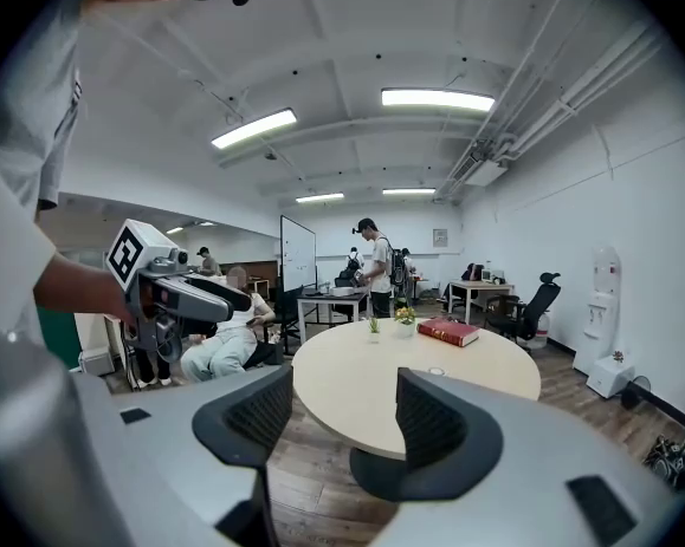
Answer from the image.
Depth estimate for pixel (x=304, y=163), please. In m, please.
3.716 metres.

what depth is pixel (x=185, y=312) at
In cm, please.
14.3 centimetres.

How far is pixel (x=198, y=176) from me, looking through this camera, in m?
2.747 metres.

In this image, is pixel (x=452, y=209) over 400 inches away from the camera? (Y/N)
N.

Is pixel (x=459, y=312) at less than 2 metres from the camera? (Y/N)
N.

